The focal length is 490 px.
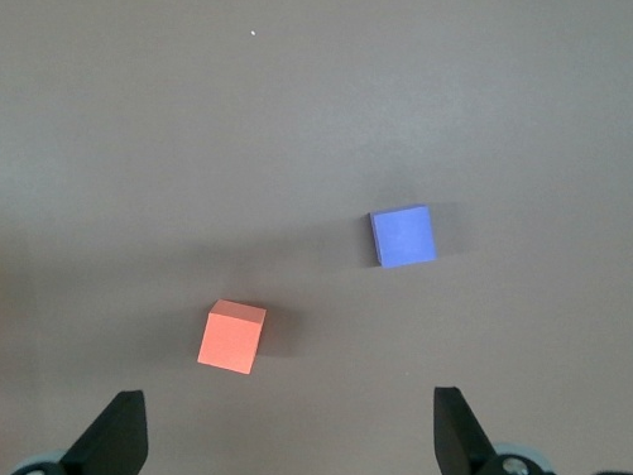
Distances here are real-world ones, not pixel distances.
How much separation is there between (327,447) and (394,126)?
0.407 meters

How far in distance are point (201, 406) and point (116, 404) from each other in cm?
52.1

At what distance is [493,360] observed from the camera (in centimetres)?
60.3

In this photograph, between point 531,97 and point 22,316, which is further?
point 22,316

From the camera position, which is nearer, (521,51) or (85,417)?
(521,51)

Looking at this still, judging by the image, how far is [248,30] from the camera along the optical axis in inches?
22.20

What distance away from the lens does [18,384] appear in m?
0.625

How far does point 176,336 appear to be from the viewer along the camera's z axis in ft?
2.007

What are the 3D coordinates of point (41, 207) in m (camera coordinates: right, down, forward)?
(-0.337, -0.037, 0.597)

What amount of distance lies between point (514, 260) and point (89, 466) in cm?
55.6

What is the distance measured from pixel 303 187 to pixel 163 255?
0.191 meters

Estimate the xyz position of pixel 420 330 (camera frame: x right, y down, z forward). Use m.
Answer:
(0.127, 0.113, 0.602)

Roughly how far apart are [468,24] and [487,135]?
131mm

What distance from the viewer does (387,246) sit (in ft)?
1.738

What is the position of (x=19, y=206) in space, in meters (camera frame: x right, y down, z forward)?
(-0.363, -0.038, 0.598)

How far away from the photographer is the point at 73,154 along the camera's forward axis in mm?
588

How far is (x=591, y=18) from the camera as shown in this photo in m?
0.550

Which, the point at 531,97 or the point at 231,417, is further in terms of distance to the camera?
the point at 231,417

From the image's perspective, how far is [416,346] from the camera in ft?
1.984

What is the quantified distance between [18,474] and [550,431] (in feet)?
2.124

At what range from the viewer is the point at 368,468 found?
0.625 m
